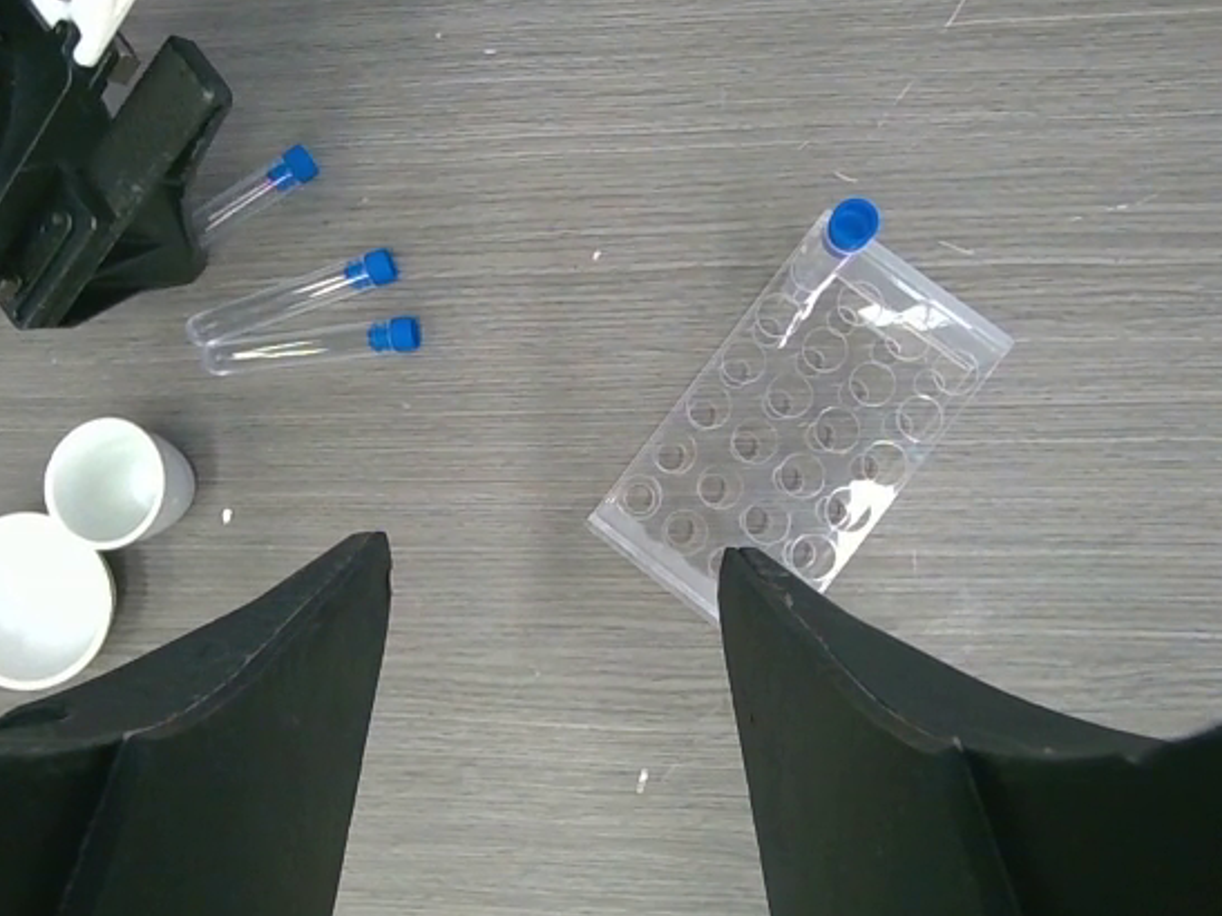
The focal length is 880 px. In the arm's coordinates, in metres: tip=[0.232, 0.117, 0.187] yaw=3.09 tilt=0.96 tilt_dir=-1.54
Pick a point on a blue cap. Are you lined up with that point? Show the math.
Blue cap: at (854, 226)
Where the gripper would land if lowered vertically: (616, 550)
Offset right in the picture ≈ 0.070 m
Offset up in the picture ≈ 0.089 m
Picture right, in the arm's axes = (cos(yaw), sin(yaw)) = (cos(3.09), sin(3.09)) = (-0.999, 0.052)
Picture up, in the arm's axes = (-sin(yaw), cos(yaw)) = (-0.052, -0.999)
Move = offset right · picture right + offset up · picture up = 0.070 · (-0.999, 0.052) + 0.089 · (-0.052, -0.999) = (-0.075, -0.085) m
Goal = tip + move = (0.232, 0.117) + (-0.075, -0.085) = (0.157, 0.032) m
Length of the move = √((-0.075)² + (-0.085)²) = 0.113 m
Lined up (within 0.02 m)? 0.113 ≥ 0.02, so no
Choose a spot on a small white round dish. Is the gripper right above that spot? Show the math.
Small white round dish: at (30, 590)
Where the gripper would land if lowered vertically: (616, 550)
Offset right in the picture ≈ -0.221 m
Offset up in the picture ≈ -0.017 m
Picture right, in the arm's axes = (cos(yaw), sin(yaw)) = (cos(3.09), sin(3.09)) = (-0.999, 0.052)
Picture up, in the arm's axes = (-sin(yaw), cos(yaw)) = (-0.052, -0.999)
Move = offset right · picture right + offset up · picture up = -0.221 · (-0.999, 0.052) + (-0.017) · (-0.052, -0.999) = (0.222, 0.005) m
Goal = tip + move = (0.232, 0.117) + (0.222, 0.005) = (0.454, 0.122) m
Length of the move = √(0.222² + 0.005²) = 0.222 m
Lined up (within 0.02 m)? 0.222 ≥ 0.02, so no
